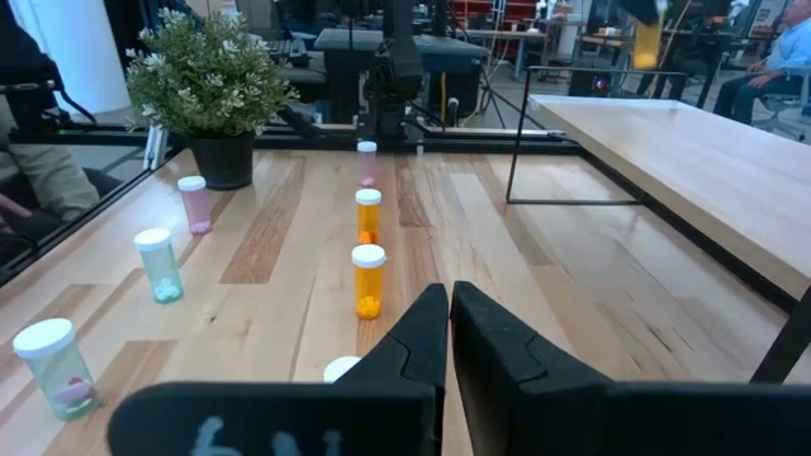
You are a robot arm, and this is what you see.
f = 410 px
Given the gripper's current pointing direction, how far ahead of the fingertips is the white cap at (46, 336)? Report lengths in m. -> 0.100
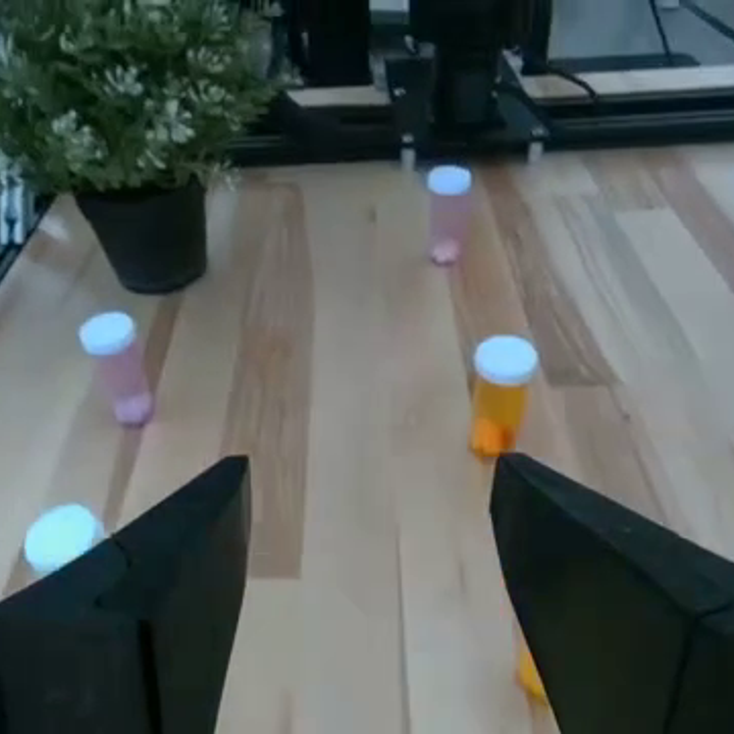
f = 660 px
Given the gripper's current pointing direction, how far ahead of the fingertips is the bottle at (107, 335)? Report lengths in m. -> 0.218
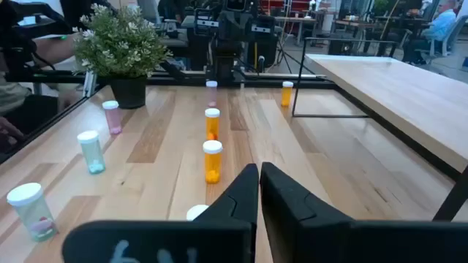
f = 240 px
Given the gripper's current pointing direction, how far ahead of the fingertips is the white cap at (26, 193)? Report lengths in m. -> 0.100
